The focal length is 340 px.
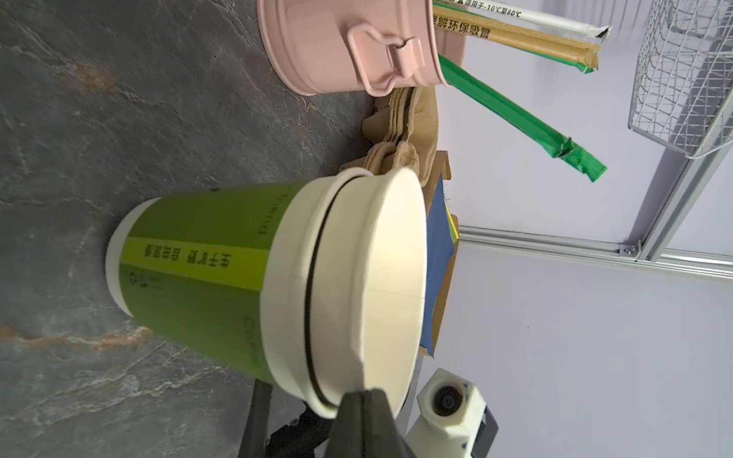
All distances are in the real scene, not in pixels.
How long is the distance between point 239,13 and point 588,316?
800mm

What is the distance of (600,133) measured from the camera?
21.95 inches

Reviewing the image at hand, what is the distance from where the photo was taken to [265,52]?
0.737 feet

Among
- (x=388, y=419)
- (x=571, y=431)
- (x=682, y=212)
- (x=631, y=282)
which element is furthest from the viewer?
(x=631, y=282)

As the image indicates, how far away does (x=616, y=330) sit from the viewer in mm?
696

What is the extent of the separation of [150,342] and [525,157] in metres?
0.643

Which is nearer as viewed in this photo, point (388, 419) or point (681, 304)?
point (388, 419)

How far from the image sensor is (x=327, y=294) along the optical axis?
9.2 centimetres

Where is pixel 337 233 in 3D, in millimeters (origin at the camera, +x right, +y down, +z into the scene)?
(-8, 1, 96)

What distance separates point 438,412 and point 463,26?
239 millimetres

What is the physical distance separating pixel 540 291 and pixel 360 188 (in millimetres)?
787

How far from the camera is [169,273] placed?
0.123 meters

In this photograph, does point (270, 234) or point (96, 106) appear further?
point (96, 106)

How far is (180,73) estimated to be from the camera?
0.571 ft

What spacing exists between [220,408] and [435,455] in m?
0.140

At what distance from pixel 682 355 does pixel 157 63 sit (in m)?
0.884

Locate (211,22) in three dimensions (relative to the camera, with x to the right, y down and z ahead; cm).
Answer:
(-8.8, -10.9, 18.6)

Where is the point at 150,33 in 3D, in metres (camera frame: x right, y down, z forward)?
(-0.104, -0.088, 0.158)

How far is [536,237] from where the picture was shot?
0.811 metres

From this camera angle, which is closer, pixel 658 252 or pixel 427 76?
pixel 427 76

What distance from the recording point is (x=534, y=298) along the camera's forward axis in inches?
30.30

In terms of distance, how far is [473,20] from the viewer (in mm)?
232

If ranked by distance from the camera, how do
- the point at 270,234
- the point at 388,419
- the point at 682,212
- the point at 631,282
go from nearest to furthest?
the point at 388,419 < the point at 270,234 < the point at 682,212 < the point at 631,282
